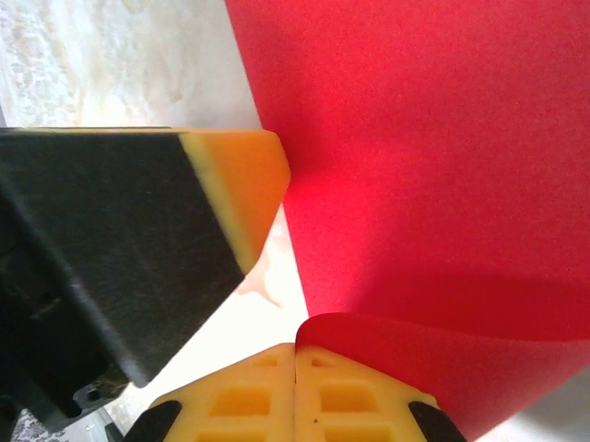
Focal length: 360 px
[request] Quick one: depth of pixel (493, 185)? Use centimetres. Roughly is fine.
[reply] 7 centimetres
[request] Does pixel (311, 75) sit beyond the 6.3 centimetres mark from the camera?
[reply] yes
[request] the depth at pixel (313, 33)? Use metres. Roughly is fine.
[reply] 0.09 metres
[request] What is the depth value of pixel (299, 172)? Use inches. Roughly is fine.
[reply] 4 inches
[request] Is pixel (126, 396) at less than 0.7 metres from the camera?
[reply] yes
